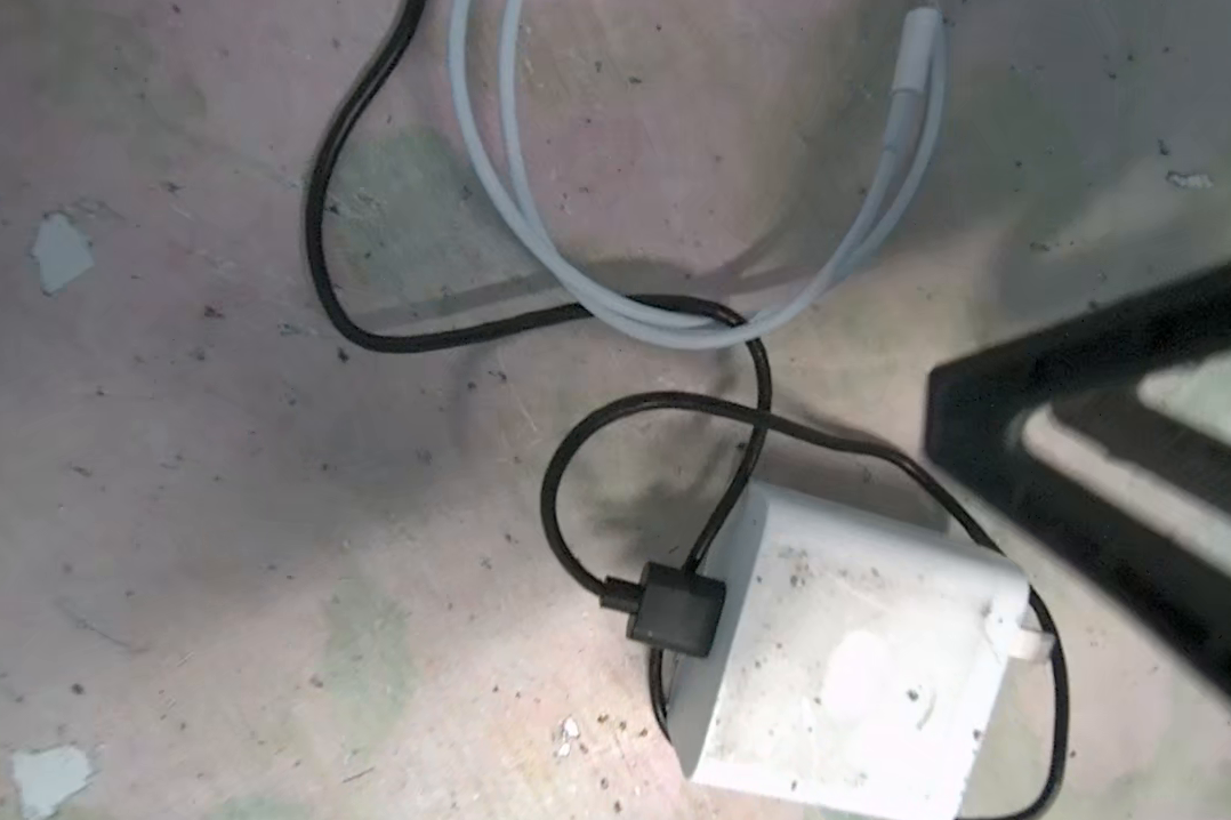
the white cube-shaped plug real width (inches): 2.2
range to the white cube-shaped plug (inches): 5.5
